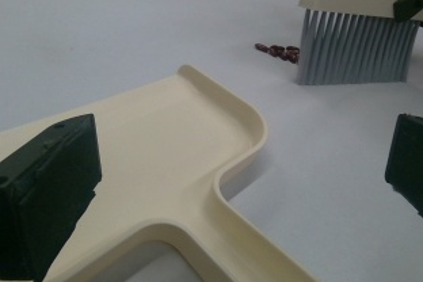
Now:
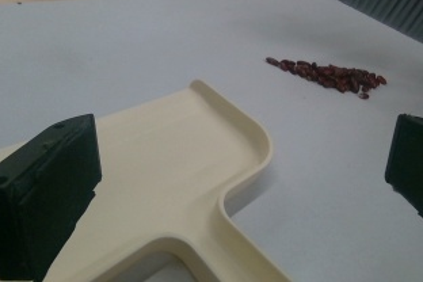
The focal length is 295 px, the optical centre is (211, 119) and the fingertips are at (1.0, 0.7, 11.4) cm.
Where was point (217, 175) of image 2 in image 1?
[210, 159]
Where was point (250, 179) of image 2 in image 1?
[245, 161]
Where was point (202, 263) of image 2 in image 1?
[199, 249]
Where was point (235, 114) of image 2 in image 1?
[226, 98]
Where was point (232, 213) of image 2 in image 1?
[229, 197]
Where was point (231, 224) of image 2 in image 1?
[228, 207]
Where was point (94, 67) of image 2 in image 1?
[75, 55]
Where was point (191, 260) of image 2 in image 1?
[186, 247]
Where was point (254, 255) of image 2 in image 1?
[254, 239]
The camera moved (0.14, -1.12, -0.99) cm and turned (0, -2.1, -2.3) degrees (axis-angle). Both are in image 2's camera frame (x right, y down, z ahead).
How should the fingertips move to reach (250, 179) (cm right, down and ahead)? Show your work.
Same point in image 1: (245, 161)
Lens distortion: small
With the camera's turn undone = (245, 161) rotated by (0, 2.1, 2.3) degrees = (254, 163)
Parallax in y = 163 - 179 = -16 px
Pixels from centre = 163 - 119 = 44 px
Depth = (focal length × move down - pixels from centre × move ahead) / parallax = (295 × (-1.12) - 44 × (-0.99)) / (-16) = (-330.4 - (-43.56)) / (-16) = -286.84 / (-16) = 17.9 cm
Right of the camera = (x - centre x) × depth / focal length = (250 - 211) × 17.9 / 295 = 2.4 cm
Down from the camera = (y - centre y) × depth / focal length = (179 - 119) × 17.9 / 295 = 3.6 cm
From the fingertips = (right, down, depth) - fingertips = (2.4, 3.6, 17.9) - (1.0, 0.7, 11.4) = (1.4, 2.9, 6.5) cm
Would the fingertips close on that exact spot? no
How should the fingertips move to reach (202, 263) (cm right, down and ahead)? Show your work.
Same point in image 1: (199, 249)
Lens distortion: small
With the camera's turn undone = (199, 249) rotated by (0, 2.1, 2.3) degrees = (205, 248)
Parallax in y = 248 - 263 = -15 px
Pixels from centre = 248 - 119 = 129 px
Depth = (focal length × move down - pixels from centre × move ahead) / parallax = (295 × (-1.12) - 129 × (-0.99)) / (-15) = (-330.4 - (-127.71)) / (-15) = -202.69 / (-15) = 13.5 cm
Right of the camera = (x - centre x) × depth / focal length = (202 - 211) × 13.5 / 295 = -0.4 cm
Down from the camera = (y - centre y) × depth / focal length = (263 - 119) × 13.5 / 295 = 6.6 cm
From the fingertips = (right, down, depth) - fingertips = (-0.4, 6.6, 13.5) - (1.0, 0.7, 11.4) = (-1.4, 5.9, 2.1) cm
Would the fingertips close on that exact spot? no
